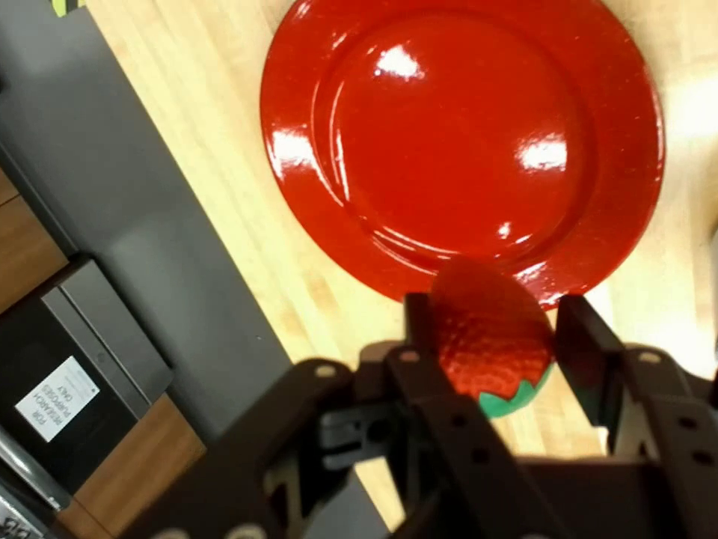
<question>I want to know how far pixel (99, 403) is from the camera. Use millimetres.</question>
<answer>2550 mm</answer>
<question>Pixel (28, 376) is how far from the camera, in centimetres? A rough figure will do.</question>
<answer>230 cm</answer>
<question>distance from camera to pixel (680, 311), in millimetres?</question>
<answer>362 mm</answer>
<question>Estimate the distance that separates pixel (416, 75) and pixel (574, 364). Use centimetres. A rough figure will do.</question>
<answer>24 cm</answer>
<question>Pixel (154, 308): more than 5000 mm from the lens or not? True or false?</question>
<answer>false</answer>
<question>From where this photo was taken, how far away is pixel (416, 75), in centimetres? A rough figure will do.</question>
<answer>34 cm</answer>
